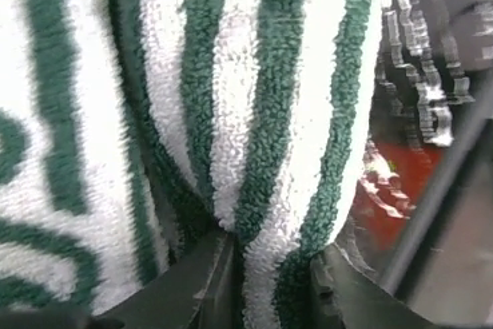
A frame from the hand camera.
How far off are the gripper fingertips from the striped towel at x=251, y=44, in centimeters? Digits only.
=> 6.1
